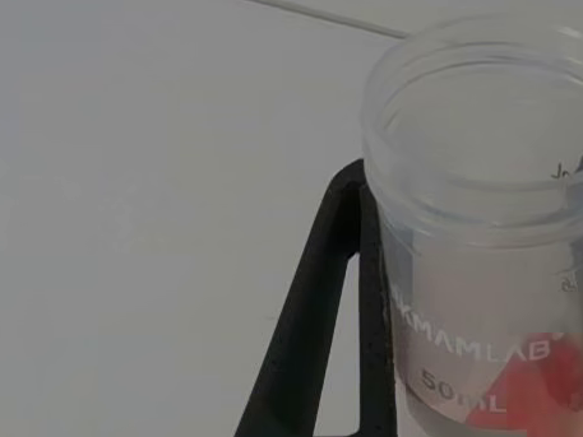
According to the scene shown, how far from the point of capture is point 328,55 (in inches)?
16.10

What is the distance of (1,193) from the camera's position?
365 millimetres

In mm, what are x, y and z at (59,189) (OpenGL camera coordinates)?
(-97, 12, -369)

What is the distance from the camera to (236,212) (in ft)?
1.232

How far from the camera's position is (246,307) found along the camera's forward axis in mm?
361

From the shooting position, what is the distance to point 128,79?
390mm

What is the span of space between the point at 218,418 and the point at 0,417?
0.082m

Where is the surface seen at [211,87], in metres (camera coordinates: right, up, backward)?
(-0.036, 0.061, -0.394)

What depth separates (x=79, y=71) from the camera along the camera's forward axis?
38.9 centimetres

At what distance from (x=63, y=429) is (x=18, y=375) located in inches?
1.11

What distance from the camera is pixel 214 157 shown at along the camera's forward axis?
38.3 centimetres

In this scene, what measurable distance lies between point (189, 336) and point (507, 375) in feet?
0.850

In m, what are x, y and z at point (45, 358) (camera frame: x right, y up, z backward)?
(-0.096, -0.056, -0.345)

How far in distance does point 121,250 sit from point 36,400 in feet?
0.224

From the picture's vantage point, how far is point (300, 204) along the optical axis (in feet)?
1.249

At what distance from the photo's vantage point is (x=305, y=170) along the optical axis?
0.387 m
